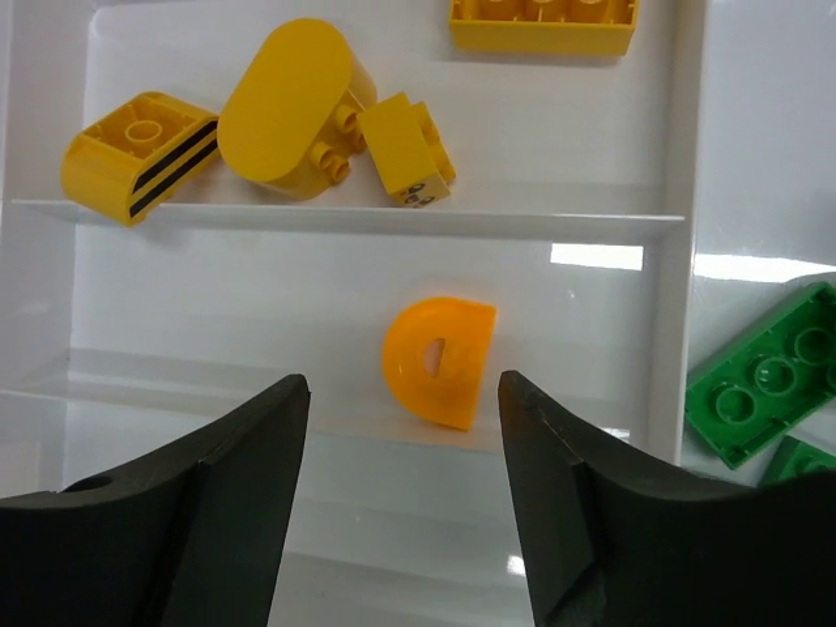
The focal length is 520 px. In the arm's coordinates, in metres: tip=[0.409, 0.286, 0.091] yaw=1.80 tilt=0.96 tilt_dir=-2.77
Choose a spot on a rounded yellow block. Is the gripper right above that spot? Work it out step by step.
Rounded yellow block: pixel (289, 136)
Going straight down, the gripper lands at: (432, 376)
Error right in the image ≈ -0.046 m
Error up in the image ≈ 0.087 m
Image right, in the arm's axes = (cos(yaw), sin(yaw)) = (cos(1.80), sin(1.80)) = (-0.227, 0.974)
Image up, in the arm's axes = (-sin(yaw), cos(yaw)) = (-0.974, -0.227)
Move = error right × image right + error up × image up = -0.046 × (-0.227, 0.974) + 0.087 × (-0.974, -0.227) = (-0.074, -0.065) m
Target = tip + move = (0.409, 0.286) + (-0.074, -0.065) = (0.335, 0.221) m
Distance to move = √((-0.074)² + (-0.065)²) = 0.098 m
Lined up (within 0.02 m)? 0.098 ≥ 0.02, so no
